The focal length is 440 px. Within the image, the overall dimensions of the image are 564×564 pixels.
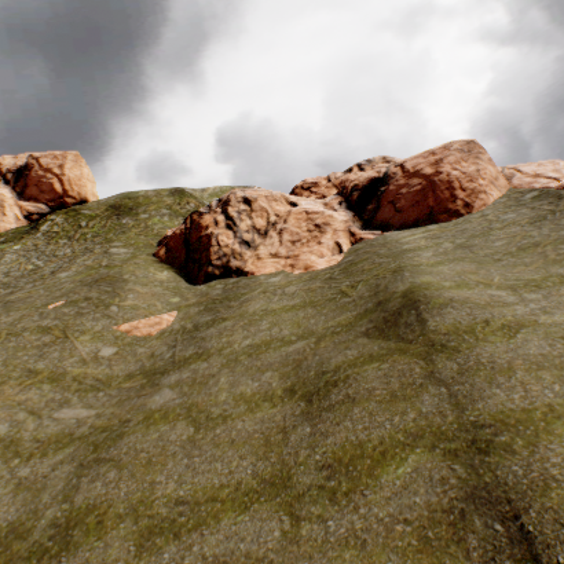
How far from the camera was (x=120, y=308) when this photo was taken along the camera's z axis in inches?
916

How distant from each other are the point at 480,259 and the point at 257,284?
11.1 metres

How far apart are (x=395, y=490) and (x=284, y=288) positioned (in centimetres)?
1384

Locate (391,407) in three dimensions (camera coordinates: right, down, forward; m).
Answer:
(2.27, 2.55, 9.44)

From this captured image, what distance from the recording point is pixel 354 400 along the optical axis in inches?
397

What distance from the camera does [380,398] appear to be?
32.3 ft

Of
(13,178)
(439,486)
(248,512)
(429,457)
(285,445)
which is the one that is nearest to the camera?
(439,486)

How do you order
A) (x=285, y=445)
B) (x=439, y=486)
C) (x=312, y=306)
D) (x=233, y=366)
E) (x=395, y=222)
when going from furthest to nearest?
(x=395, y=222) → (x=312, y=306) → (x=233, y=366) → (x=285, y=445) → (x=439, y=486)

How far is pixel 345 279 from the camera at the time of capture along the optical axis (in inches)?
752

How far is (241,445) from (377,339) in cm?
468

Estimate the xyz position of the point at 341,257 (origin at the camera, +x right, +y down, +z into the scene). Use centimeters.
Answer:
(320, -137, 2343)

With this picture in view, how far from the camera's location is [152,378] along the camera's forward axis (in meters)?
15.6

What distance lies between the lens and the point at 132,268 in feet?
97.0

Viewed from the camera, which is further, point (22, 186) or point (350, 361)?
point (22, 186)

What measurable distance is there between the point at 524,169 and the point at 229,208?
4531 centimetres

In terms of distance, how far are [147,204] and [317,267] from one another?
1262 inches

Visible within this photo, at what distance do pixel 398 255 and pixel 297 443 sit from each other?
12145 millimetres

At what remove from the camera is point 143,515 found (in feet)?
31.1

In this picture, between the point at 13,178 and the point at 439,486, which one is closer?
the point at 439,486

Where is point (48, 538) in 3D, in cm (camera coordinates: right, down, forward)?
(-481, 522, 982)

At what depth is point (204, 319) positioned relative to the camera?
19990mm

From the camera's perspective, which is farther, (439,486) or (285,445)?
(285,445)

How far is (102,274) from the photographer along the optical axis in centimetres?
2899
